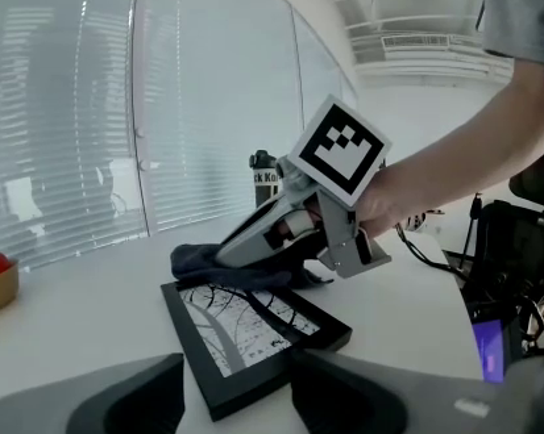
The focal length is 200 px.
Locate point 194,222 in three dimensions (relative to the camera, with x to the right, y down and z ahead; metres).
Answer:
(-0.246, 0.013, 0.604)

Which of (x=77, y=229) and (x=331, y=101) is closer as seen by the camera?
(x=331, y=101)

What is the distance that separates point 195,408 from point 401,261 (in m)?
0.378

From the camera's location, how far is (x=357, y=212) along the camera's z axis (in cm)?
16.4

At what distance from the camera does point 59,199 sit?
306 millimetres

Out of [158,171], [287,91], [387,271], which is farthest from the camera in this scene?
[287,91]

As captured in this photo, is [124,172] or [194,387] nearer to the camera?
[194,387]

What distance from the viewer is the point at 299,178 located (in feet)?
0.581

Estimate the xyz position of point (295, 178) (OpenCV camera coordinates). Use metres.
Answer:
(0.021, -0.035, 0.184)

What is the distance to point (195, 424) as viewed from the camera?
0.212 feet

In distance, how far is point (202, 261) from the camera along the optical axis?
201mm

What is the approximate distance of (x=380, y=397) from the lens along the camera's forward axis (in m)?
0.038

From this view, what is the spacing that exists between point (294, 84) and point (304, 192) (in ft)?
3.933

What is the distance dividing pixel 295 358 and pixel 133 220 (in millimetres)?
531

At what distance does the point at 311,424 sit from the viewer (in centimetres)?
5.6

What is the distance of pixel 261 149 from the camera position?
861 millimetres

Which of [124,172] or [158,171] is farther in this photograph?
[158,171]

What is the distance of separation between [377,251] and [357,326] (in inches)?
3.22

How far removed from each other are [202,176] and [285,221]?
0.524m

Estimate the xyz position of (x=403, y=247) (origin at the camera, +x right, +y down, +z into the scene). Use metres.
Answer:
(0.289, 0.056, 0.407)

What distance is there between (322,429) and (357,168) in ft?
0.530

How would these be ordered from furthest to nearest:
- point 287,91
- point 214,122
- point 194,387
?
point 287,91 > point 214,122 > point 194,387

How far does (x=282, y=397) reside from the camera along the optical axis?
0.293ft
